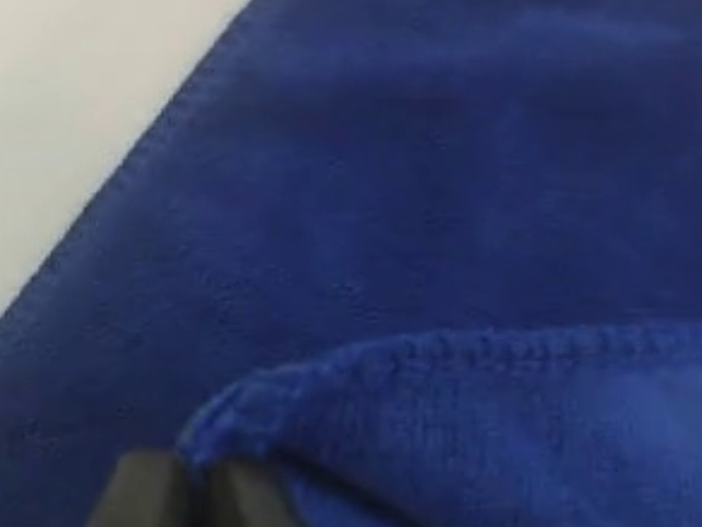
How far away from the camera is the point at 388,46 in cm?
24.4

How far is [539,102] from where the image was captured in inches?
9.44

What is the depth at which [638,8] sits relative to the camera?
0.240m

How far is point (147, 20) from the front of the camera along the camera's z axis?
0.255m

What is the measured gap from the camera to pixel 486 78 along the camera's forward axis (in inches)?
9.48

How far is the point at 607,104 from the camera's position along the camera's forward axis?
0.239 metres

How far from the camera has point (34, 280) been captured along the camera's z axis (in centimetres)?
24.9

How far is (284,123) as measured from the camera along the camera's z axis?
24.5cm

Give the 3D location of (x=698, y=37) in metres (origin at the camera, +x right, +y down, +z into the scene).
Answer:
(0.066, -0.043, 0.238)

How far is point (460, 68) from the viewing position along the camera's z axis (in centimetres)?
24.1
